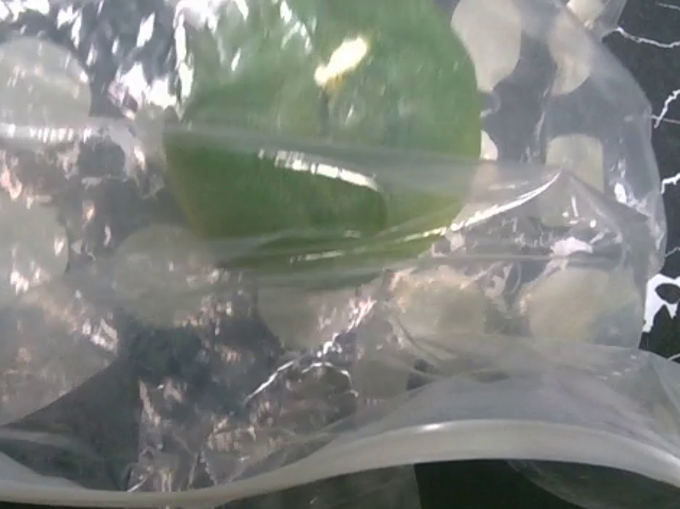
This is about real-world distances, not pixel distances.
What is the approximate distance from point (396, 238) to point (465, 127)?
37mm

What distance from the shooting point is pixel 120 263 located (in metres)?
0.168

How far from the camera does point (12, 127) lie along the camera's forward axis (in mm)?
160

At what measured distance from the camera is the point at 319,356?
18.2 cm

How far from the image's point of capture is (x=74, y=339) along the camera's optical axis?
0.543ft

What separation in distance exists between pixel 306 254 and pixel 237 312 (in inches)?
1.01

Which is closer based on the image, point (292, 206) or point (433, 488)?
point (433, 488)

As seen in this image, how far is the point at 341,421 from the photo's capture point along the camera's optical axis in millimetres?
185

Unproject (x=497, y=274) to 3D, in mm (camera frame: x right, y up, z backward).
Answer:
(47, -6, -195)

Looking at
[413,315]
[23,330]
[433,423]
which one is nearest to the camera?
[433,423]

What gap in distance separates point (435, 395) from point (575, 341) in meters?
0.101

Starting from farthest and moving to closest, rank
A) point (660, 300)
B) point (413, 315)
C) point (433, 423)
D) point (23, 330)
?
point (660, 300)
point (413, 315)
point (23, 330)
point (433, 423)

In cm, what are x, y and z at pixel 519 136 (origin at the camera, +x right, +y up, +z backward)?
(5.3, 3.5, -19.5)

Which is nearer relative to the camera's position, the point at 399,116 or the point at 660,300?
the point at 399,116

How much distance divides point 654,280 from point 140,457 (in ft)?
0.561

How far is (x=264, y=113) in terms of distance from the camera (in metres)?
0.171

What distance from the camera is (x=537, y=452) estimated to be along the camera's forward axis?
0.090 metres

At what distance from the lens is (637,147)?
20.7 cm

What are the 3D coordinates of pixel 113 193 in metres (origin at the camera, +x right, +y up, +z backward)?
(-0.062, 0.017, -0.167)

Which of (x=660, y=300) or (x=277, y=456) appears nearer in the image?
(x=277, y=456)

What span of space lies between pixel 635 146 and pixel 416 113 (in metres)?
0.076

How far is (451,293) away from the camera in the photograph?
0.631ft
